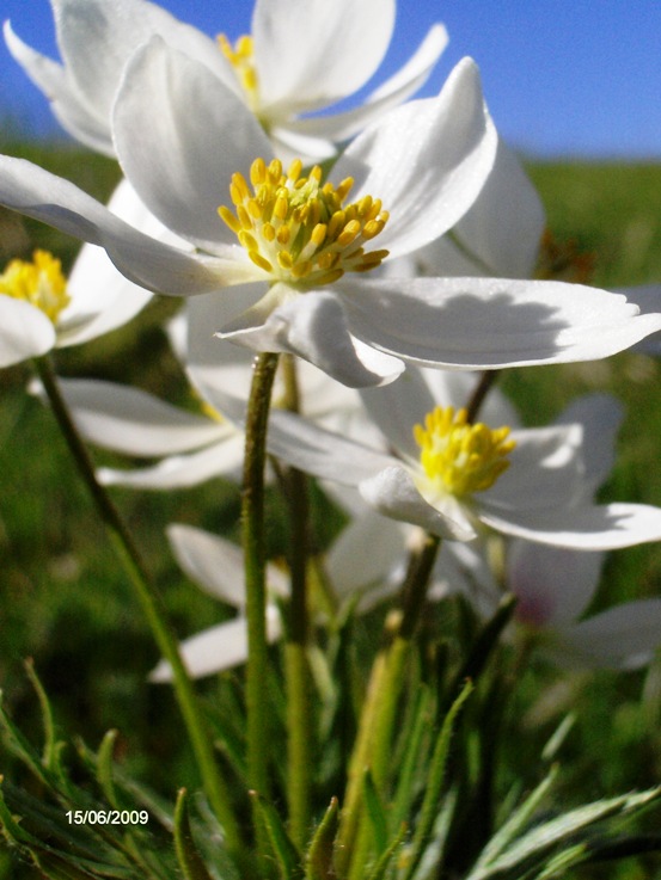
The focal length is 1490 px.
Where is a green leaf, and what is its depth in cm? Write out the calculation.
Position in the image: (436, 780)
Endpoints: (410, 875), (467, 682)
Span in pixels = sqrt((467 - 410)^2 + (875 - 682)^2) = 201 px
True span ≈ 1.7 cm
Depth = focal length * true span / span in pixels = 1490 * 1.7 / 201 = 12.6 cm
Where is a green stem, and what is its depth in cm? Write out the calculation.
Position in the image: (299, 638)
Endpoints: (288, 355), (303, 845)
Span in pixels = sqrt((303 - 288)^2 + (845 - 355)^2) = 490 px
True span ≈ 4.4 cm
Depth = focal length * true span / span in pixels = 1490 * 4.4 / 490 = 13.4 cm
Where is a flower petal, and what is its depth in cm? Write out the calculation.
Position in the image: (184, 140)
Endpoints: (151, 40), (213, 250)
Span in pixels = sqrt((213 - 151)^2 + (250 - 40)^2) = 219 px
True span ≈ 1.9 cm
Depth = focal length * true span / span in pixels = 1490 * 1.9 / 219 = 12.9 cm
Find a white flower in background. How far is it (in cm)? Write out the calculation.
Position in the image: (203, 428)
Endpoints: (79, 430), (356, 392)
Span in pixels = sqrt((356 - 79)^2 + (430 - 392)^2) = 280 px
True span ≈ 3.0 cm
Depth = focal length * true span / span in pixels = 1490 * 3.0 / 280 = 16.0 cm
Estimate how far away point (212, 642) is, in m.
0.164
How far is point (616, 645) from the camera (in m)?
0.156
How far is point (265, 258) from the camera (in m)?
0.130
